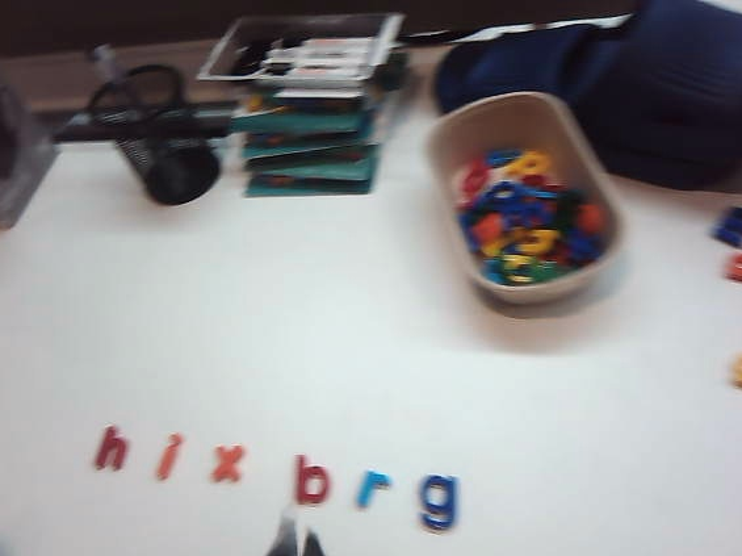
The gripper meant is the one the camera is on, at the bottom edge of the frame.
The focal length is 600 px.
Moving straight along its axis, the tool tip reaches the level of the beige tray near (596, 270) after 287 mm.
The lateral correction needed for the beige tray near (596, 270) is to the right.
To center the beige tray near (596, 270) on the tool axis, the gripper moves 160 mm right and 97 mm down.
